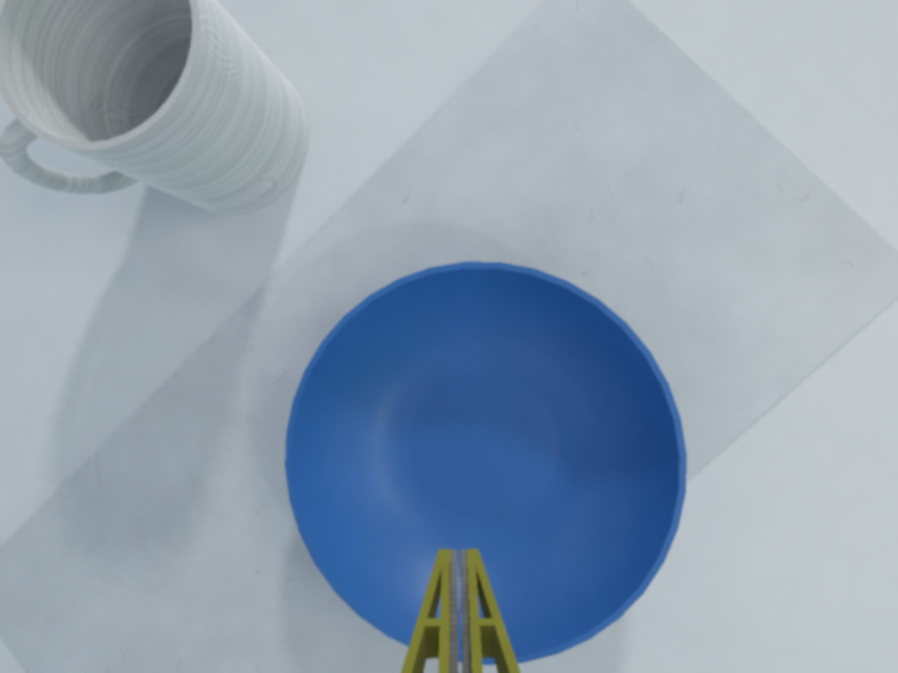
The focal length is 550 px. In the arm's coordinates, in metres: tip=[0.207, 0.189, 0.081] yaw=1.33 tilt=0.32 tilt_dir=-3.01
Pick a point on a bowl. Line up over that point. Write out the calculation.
Bowl: at (487, 453)
Going straight down, the gripper lands at: (489, 455)
Gap right in the picture: about 0.000 m
Gap up in the picture: about 0.001 m
Picture right, in the arm's axes = (cos(yaw), sin(yaw)) = (cos(1.33), sin(1.33)) = (0.238, 0.971)
Picture up, in the arm's axes = (-sin(yaw), cos(yaw)) = (-0.971, 0.238)
Move = gap right * picture right + gap up * picture up = 0.000 * (0.238, 0.971) + 0.001 * (-0.971, 0.238) = (-0.001, 0.000) m
New position = tip + move = (0.207, 0.189) + (-0.001, 0.000) = (0.206, 0.189) m
Length of the move = sqrt((-0.001)^2 + 0.000^2) = 0.001 m
Lined up before moving (within 0.02 m)? 0.001 < 0.02, so yes
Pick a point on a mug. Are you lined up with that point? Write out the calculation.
Mug: at (125, 76)
Going straight down, the gripper lands at: (489, 455)
Gap right in the picture: about -0.179 m
Gap up in the picture: about 0.198 m
Picture right, in the arm's axes = (cos(yaw), sin(yaw)) = (cos(1.33), sin(1.33)) = (0.238, 0.971)
Picture up, in the arm's axes = (-sin(yaw), cos(yaw)) = (-0.971, 0.238)
Move = gap right * picture right + gap up * picture up = -0.179 * (0.238, 0.971) + 0.198 * (-0.971, 0.238) = (-0.235, -0.127) m
New position = tip + move = (0.207, 0.189) + (-0.235, -0.127) = (-0.028, 0.062) m
Length of the move = sqrt((-0.235)^2 + (-0.127)^2) = 0.267 m
Lined up (within 0.02 m)? 0.267 >= 0.02, so no
